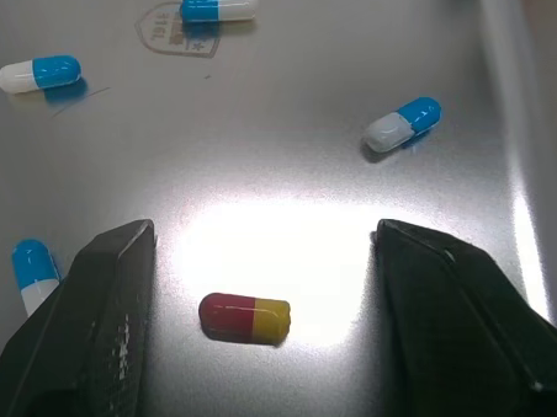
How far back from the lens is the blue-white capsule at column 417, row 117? Maybe 11.0 centimetres.
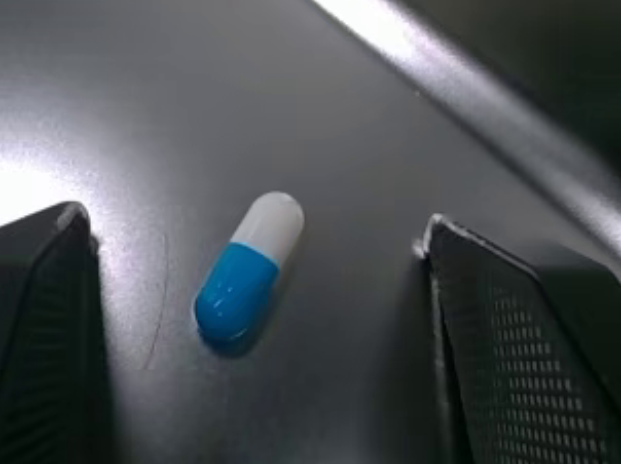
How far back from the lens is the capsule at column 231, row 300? Maybe 9.8 centimetres.
